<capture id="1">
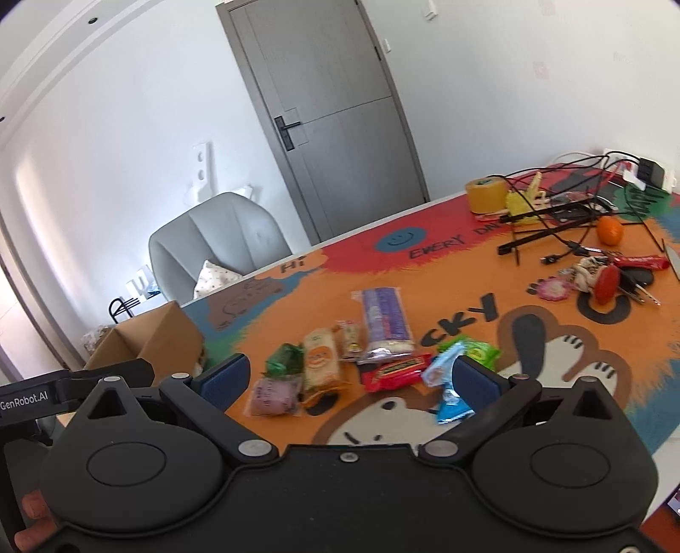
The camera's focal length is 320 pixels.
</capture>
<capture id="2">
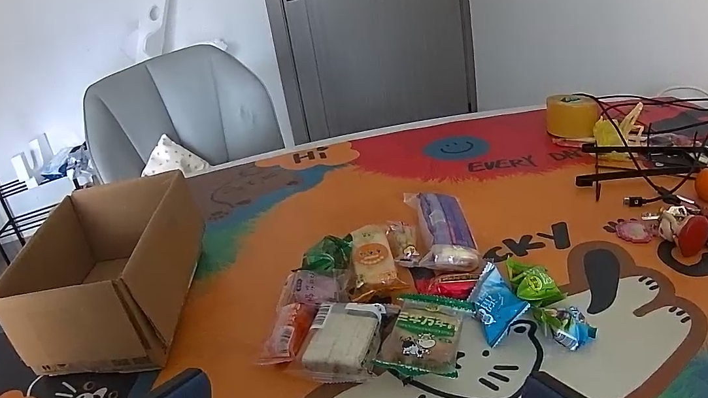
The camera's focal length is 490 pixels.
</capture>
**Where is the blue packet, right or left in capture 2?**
right

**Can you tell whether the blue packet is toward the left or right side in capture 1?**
right

